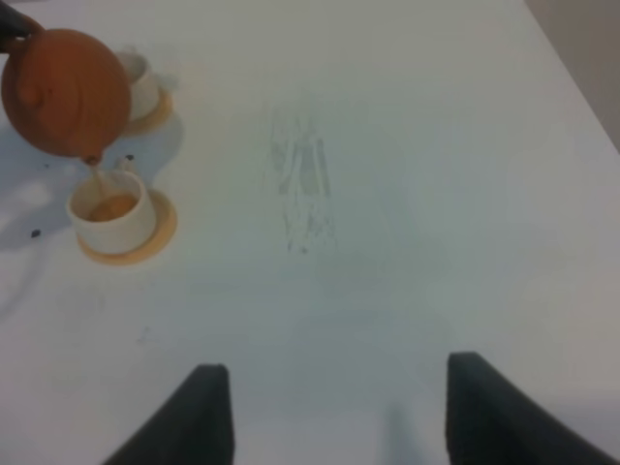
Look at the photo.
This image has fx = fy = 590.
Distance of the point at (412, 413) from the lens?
0.364 m
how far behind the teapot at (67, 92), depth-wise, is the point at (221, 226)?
0.123 m
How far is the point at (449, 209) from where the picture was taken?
0.464 m
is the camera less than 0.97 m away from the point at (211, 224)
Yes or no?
yes
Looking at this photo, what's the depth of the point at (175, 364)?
0.388 m
